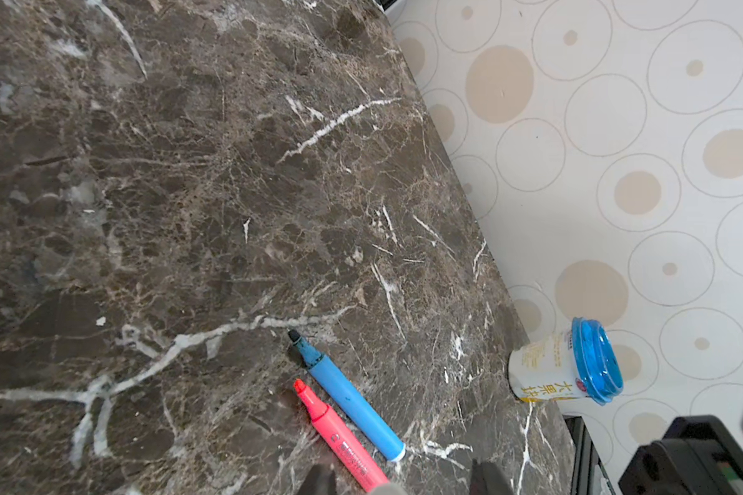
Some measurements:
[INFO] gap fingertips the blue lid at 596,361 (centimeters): 43.7
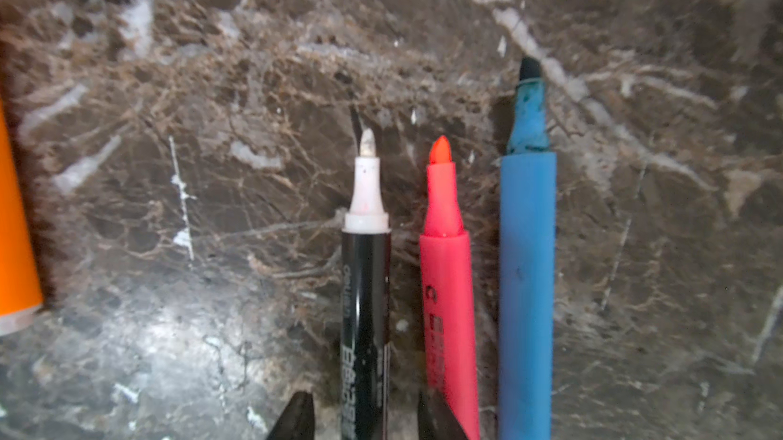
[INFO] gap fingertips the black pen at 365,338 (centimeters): 2.4
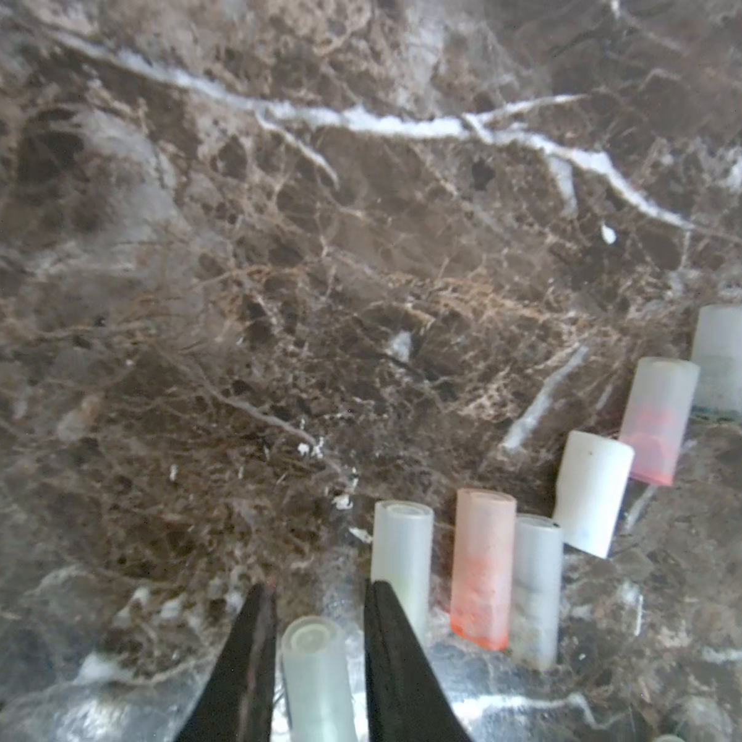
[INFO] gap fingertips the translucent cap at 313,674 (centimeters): 2.2
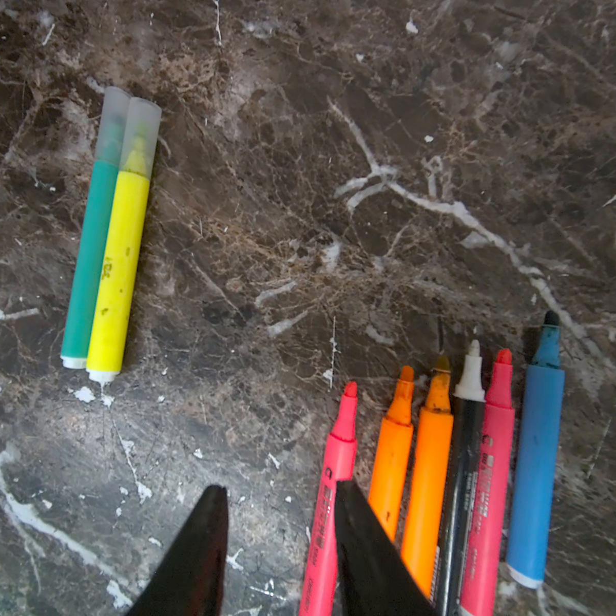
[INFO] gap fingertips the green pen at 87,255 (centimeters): 14.5
